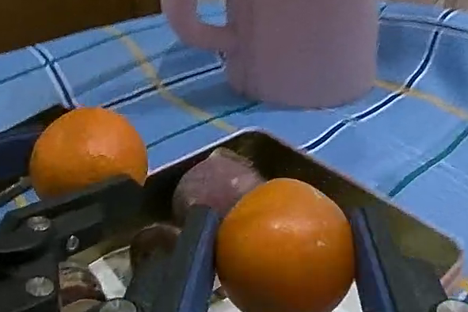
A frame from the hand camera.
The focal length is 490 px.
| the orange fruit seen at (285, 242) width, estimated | 3 cm |
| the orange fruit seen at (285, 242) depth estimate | 10 cm |
